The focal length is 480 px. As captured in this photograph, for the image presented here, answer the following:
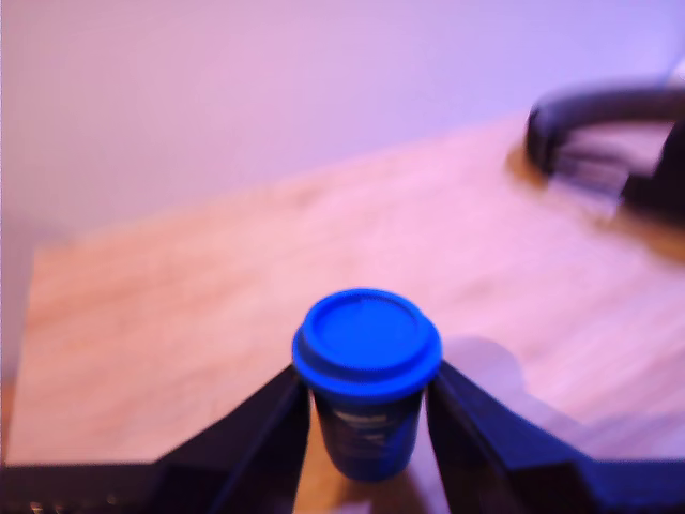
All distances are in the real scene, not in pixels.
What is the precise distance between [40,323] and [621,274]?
0.259 m

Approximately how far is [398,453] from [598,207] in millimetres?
196

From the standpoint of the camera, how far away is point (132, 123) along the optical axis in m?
0.349

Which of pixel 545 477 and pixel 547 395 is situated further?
pixel 547 395

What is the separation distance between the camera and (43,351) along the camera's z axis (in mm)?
205

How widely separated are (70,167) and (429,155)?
0.253m

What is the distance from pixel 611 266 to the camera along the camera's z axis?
0.707 ft

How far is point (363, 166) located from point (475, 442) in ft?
0.880

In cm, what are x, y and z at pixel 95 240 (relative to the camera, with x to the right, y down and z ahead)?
(-15.2, -1.6, 28.6)

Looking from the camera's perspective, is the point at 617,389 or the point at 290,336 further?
the point at 290,336

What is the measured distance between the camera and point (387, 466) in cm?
12.4

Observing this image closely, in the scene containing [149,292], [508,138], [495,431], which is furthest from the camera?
[508,138]

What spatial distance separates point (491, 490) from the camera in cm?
8.3

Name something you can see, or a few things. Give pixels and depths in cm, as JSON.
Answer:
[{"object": "blue coffee capsule", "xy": [367, 369], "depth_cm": 10.0}]

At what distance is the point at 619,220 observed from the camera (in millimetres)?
246

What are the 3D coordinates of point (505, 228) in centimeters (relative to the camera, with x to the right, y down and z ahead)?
(7.8, -2.0, 25.1)

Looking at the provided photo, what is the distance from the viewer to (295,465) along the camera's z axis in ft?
0.367

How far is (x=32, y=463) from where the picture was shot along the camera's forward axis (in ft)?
0.519
